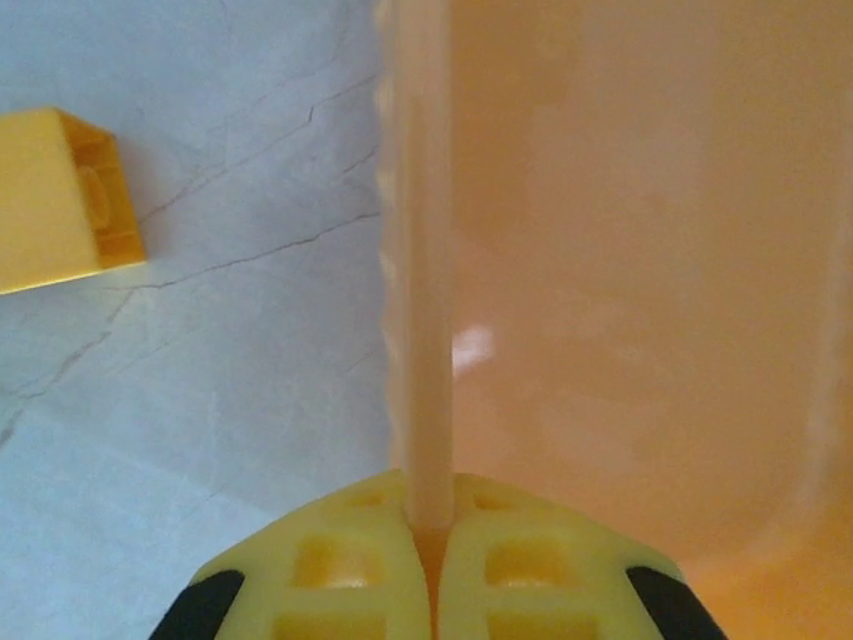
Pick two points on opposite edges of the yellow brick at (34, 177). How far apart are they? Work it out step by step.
Real size ≈ 3.1 cm
Edges: (23, 113), (54, 283)
Size in the image = √((54 - 23)² + (283 - 113)²) = 173 px
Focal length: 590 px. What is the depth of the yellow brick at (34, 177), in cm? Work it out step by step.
Depth = focal length × real size / size in the image = 590 × 3.1 / 173 = 10.6 cm
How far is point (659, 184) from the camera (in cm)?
15.9
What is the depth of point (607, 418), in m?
0.163
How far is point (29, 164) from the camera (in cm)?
10.6
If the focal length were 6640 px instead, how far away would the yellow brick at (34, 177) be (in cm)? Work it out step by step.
Depth = focal length × real size / size in the image = 6640 × 3.1 / 173 = 119.0 cm
